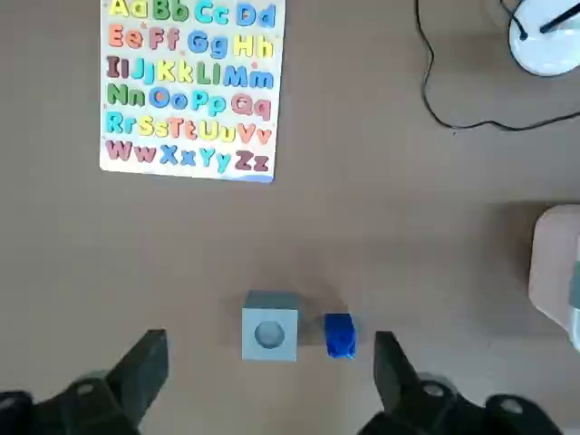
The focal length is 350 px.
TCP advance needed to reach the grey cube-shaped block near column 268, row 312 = 40 centimeters
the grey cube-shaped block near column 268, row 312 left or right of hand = Left
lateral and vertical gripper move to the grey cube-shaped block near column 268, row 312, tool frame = Left by 4 centimeters, down by 15 centimeters
